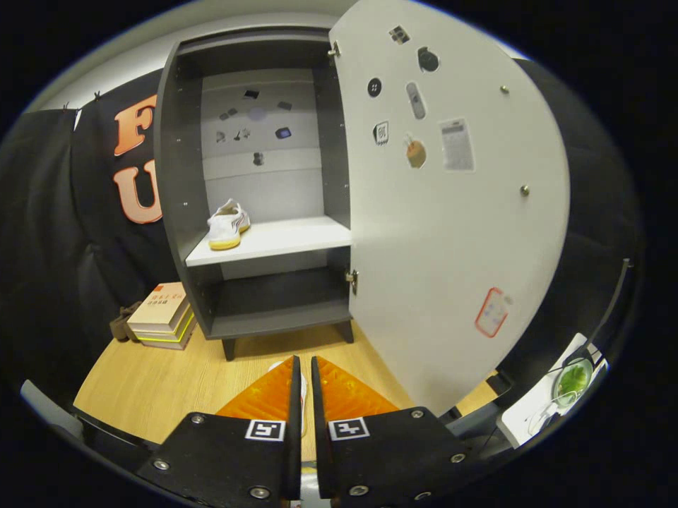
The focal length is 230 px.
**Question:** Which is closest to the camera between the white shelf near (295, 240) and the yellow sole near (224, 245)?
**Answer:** The yellow sole

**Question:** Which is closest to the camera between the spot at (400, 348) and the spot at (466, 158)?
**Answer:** The spot at (466, 158)

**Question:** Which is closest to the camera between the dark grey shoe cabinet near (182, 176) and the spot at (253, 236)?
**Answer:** The dark grey shoe cabinet near (182, 176)

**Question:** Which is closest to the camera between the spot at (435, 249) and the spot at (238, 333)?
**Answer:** The spot at (435, 249)

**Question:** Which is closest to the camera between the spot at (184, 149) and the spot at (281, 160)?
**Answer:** The spot at (184, 149)

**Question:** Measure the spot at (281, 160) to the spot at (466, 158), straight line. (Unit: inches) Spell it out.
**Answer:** Twenty-two inches

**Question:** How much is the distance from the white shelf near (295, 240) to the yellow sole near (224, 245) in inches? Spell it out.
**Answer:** Six inches

